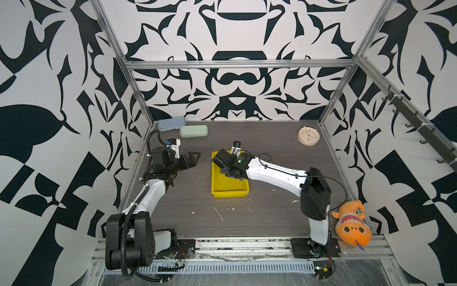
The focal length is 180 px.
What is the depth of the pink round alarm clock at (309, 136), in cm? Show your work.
Physical span ≈ 14.0 cm
Endpoints: (298, 136), (320, 136)
Apparent span = 320 - 298 = 22 px
Distance from the camera = focal length * physical span / apparent span = 180 * 14.0 / 22 = 114.5 cm
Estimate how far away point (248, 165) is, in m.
0.587
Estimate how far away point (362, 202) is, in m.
0.877
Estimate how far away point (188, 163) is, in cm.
78.1
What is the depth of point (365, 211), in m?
0.892
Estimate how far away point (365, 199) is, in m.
0.893
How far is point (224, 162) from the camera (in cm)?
65.7
